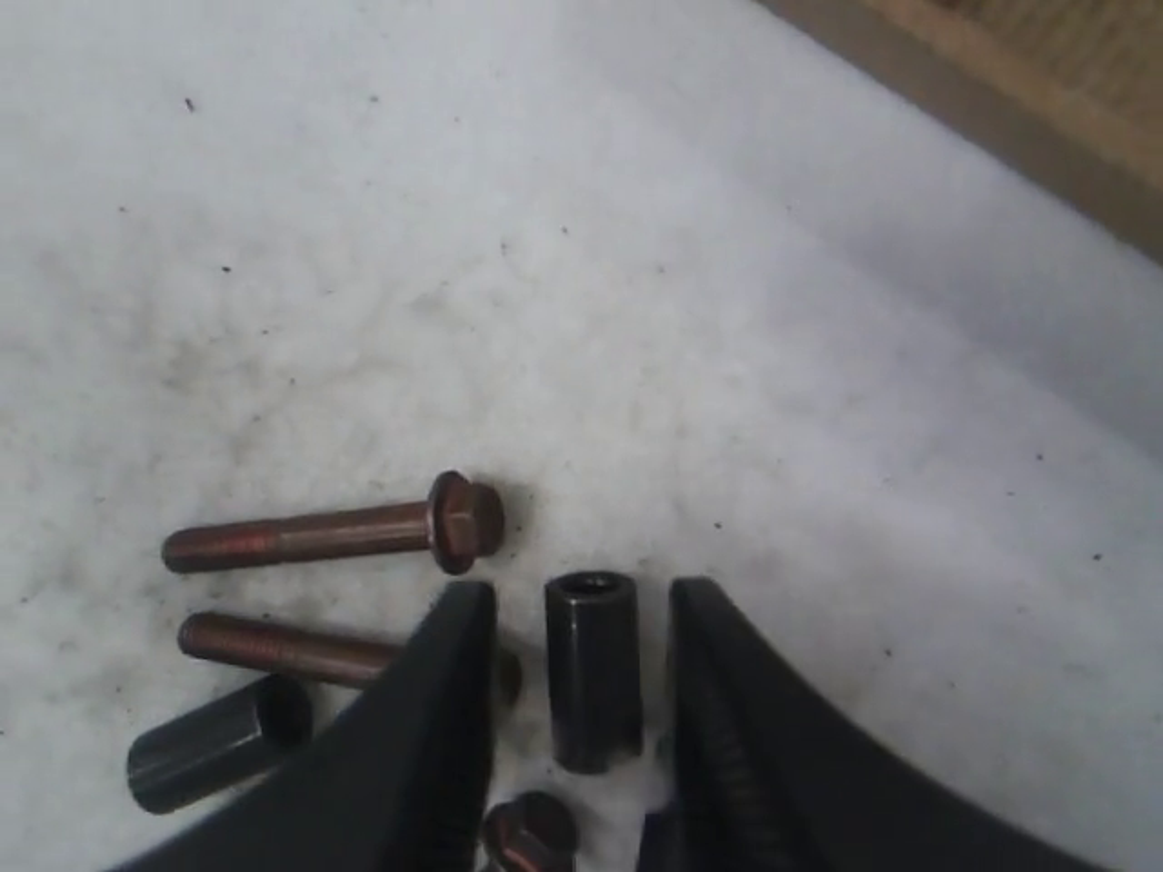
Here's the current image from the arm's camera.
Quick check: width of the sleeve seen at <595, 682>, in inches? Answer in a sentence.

The span of the sleeve seen at <595, 682> from edge to edge is 0.7 in.

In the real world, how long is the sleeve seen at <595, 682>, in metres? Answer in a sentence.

Based on the photo, the length of the sleeve seen at <595, 682> is estimated at 0.036 m.

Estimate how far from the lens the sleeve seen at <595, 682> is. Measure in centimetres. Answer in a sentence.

The sleeve seen at <595, 682> has a depth from the camera of 16.4 cm.

